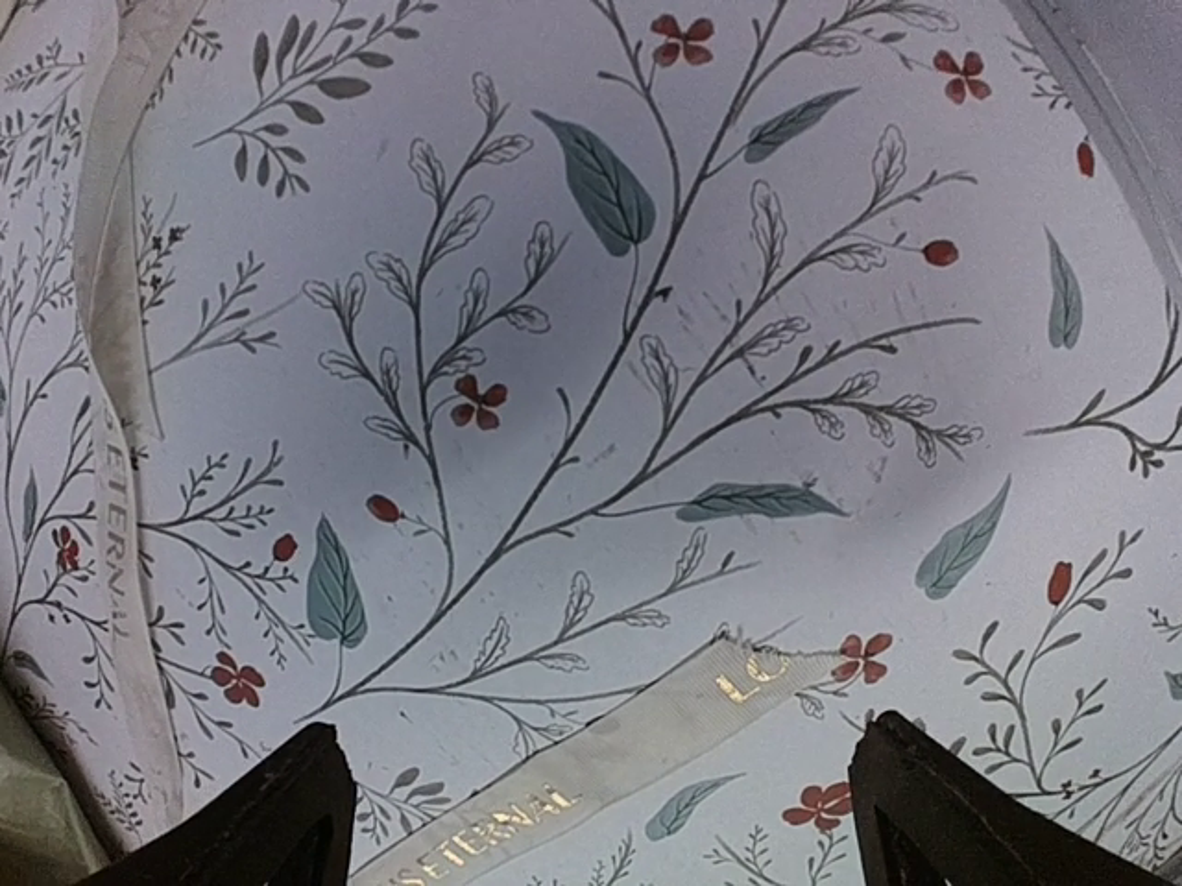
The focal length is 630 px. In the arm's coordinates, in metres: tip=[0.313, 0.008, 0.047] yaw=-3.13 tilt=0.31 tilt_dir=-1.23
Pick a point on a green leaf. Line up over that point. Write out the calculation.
Green leaf: at (617, 207)
Where the gripper would land: (619, 648)
Gap right in the picture ≈ 0.001 m
Gap up in the picture ≈ 0.093 m
Picture right, in the arm's axes = (cos(yaw), sin(yaw)) = (cos(-3.13), sin(-3.13)) = (-1.000, -0.012)
Picture up, in the arm's axes = (-sin(yaw), cos(yaw)) = (0.012, -1.000)
Move = gap right · picture right + gap up · picture up = 0.001 · (-1.000, -0.012) + 0.093 · (0.012, -1.000) = (0.000, -0.093) m
Goal = tip + move = (0.313, 0.008) + (0.000, -0.093) = (0.313, -0.085) m
Distance to move = √(0.000² + (-0.093)²) = 0.093 m
Lined up to begin with (within 0.02 m)? 0.093 ≥ 0.02, so no
